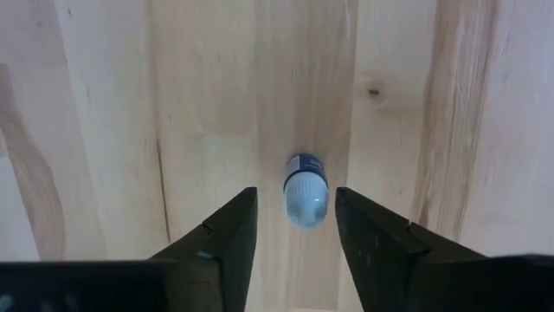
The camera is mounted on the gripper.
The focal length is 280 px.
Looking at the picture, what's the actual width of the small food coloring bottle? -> Measured across, the small food coloring bottle comes to 1.8 cm.
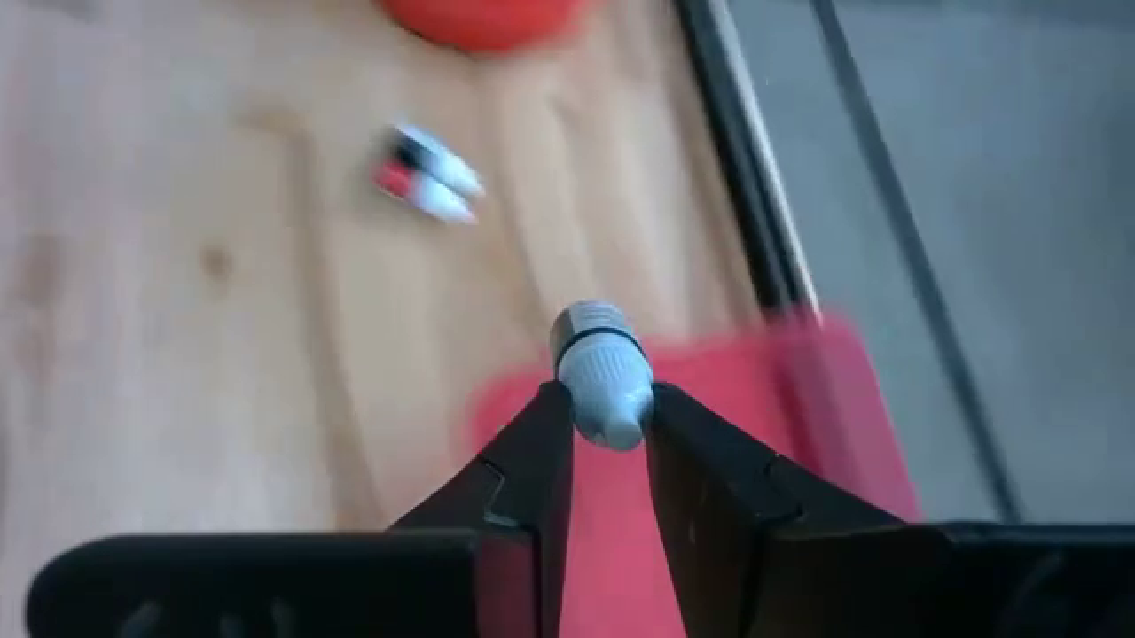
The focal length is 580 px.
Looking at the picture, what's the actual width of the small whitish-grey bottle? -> Measured across, the small whitish-grey bottle comes to 1.6 cm.
